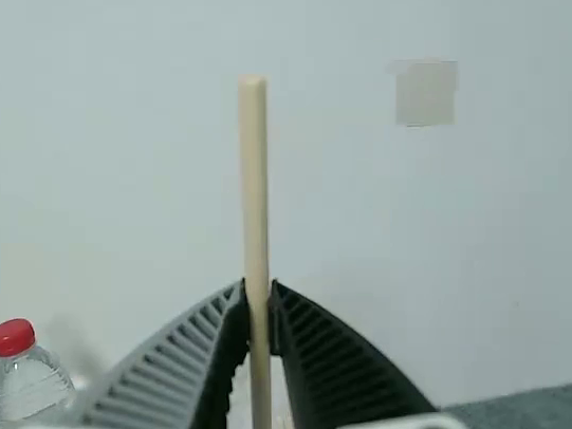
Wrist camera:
What's the distance to point x=317, y=281 from the camera position? Roughly 0.503m.
What's the distance to point x=104, y=278 from the camera position? Roughly 0.469m.
What's the distance to point x=137, y=324 from the camera position? Roughly 0.495m.
What's the distance to point x=95, y=320 from the camera position? Roughly 0.485m.
What's the distance to point x=499, y=250 from the camera position? Roughly 0.522m.
What's the distance to point x=335, y=304 from the camera position? Roughly 0.516m.
how far away is point x=104, y=278 from point x=335, y=304 Roughly 0.238m.
how far away is point x=498, y=311 from the camera in this shot Roughly 0.551m.
